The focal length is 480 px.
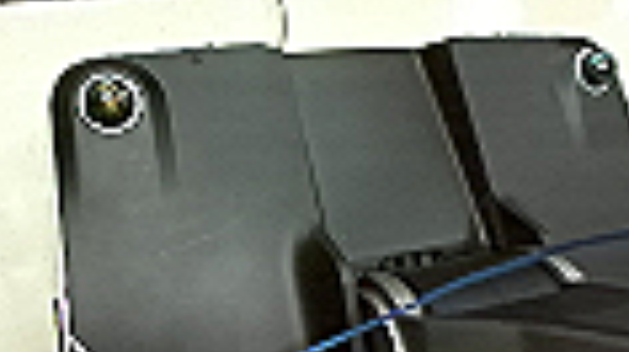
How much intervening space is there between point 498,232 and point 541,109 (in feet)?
0.524

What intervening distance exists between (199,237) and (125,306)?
8.3 cm

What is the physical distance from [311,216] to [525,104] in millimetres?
295

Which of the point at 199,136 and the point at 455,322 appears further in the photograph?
the point at 199,136

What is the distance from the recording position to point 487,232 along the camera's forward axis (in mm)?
525

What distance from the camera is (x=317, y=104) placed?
51.2 centimetres

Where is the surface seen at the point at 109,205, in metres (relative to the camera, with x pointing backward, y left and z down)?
(-0.400, 0.175, 0.025)

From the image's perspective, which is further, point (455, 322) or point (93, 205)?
point (93, 205)

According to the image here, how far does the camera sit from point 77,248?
385 millimetres

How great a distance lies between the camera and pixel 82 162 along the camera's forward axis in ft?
1.317

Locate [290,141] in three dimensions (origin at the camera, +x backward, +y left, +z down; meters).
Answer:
(-0.457, 0.023, -0.032)

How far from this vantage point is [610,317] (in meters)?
0.286

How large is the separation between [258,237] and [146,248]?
96mm

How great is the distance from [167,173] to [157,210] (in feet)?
0.114

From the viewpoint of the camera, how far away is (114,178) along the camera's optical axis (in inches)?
16.00

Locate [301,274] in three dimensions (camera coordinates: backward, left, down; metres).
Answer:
(-0.421, 0.012, 0.087)

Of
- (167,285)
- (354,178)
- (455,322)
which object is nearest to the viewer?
(455,322)

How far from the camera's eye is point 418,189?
52.3 centimetres

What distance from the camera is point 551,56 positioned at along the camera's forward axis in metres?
0.598

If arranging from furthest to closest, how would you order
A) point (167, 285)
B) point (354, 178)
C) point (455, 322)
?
point (354, 178), point (167, 285), point (455, 322)

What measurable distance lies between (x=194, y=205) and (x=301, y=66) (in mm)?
196

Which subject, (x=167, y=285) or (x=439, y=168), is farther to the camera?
(x=439, y=168)

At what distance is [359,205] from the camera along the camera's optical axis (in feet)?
1.609
